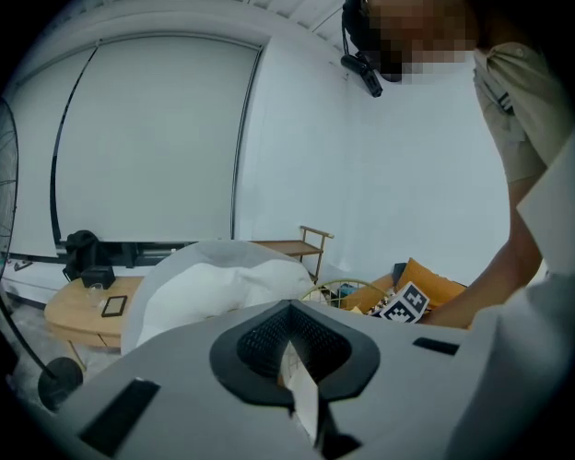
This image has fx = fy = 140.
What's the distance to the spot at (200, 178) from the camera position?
The depth is 0.908 m.
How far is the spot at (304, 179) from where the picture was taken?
Estimated at 1.142 m.
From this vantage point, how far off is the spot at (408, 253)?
Its depth is about 0.918 m.
